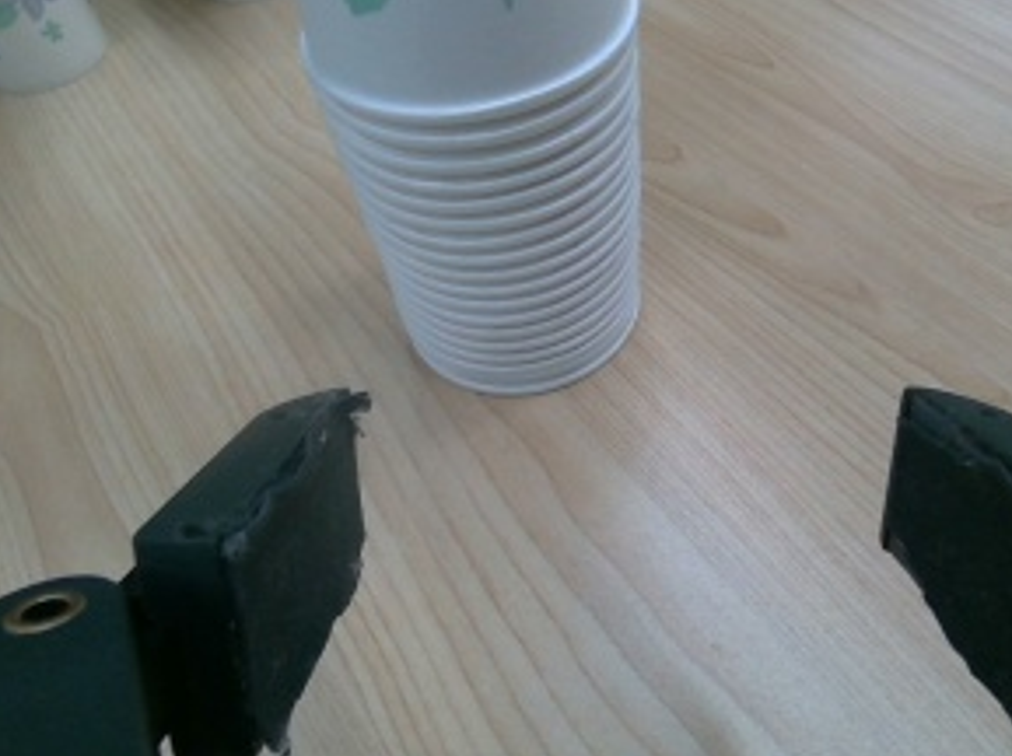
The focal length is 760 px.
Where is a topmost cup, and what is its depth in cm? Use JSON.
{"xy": [432, 47], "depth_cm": 13.4}
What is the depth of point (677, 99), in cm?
28.8
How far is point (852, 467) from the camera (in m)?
0.197
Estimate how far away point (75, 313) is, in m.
0.252
